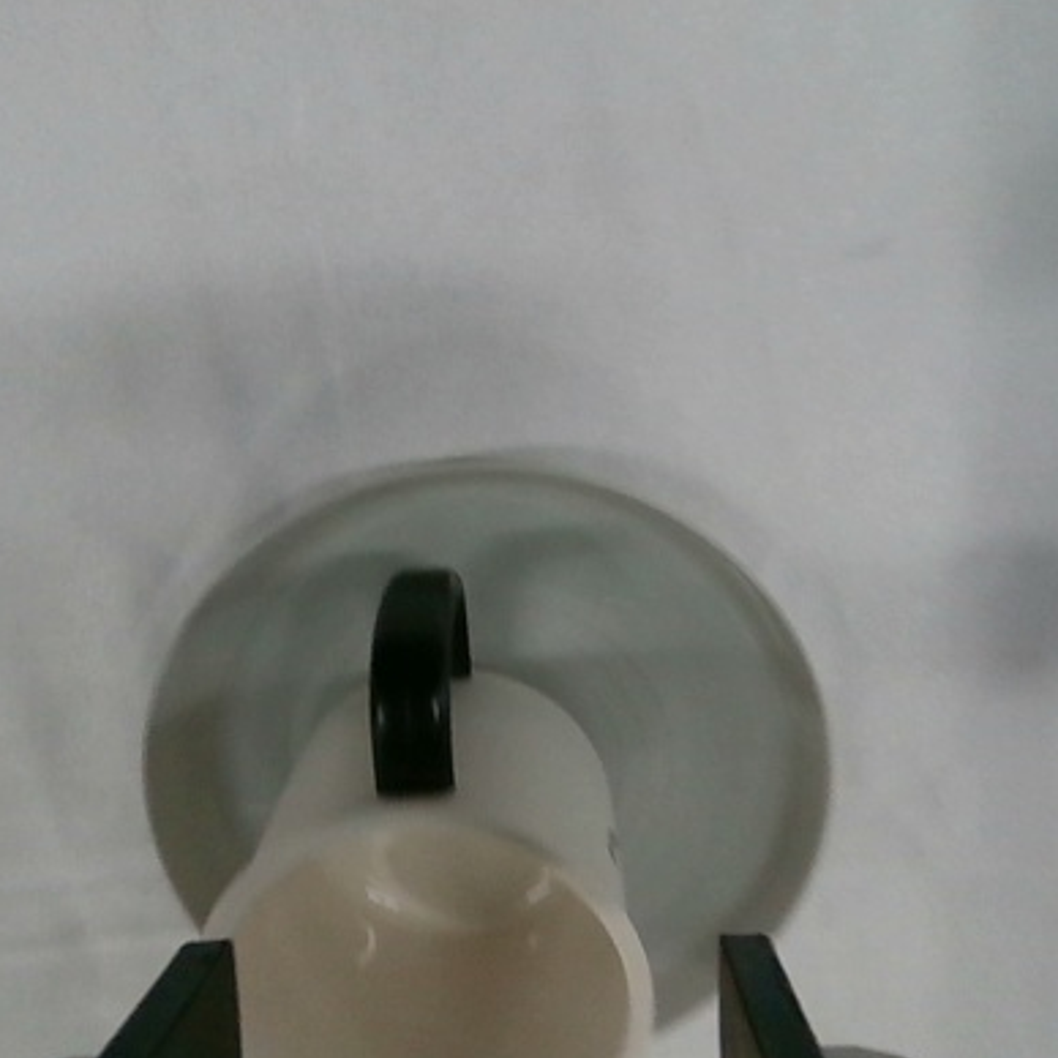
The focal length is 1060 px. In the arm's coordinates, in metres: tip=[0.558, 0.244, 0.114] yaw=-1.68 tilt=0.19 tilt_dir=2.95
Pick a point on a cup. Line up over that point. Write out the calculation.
Cup: pixel (445, 988)
Where the gripper would land: (496, 783)
Error right in the picture ≈ -0.015 m
Error up in the picture ≈ -0.070 m
Picture right, in the arm's axes = (cos(yaw), sin(yaw)) = (cos(-1.68), sin(-1.68)) = (-0.109, -0.994)
Picture up, in the arm's axes = (-sin(yaw), cos(yaw)) = (0.994, -0.109)
Move = error right × picture right + error up × picture up = -0.015 × (-0.109, -0.994) + (-0.070) × (0.994, -0.109) = (-0.068, 0.023) m
Target = tip + move = (0.558, 0.244) + (-0.068, 0.023) = (0.490, 0.267) m
Length of the move = √((-0.068)² + 0.023²) = 0.072 m
Lined up before the move (within 0.02 m)? 0.072 ≥ 0.02, so no
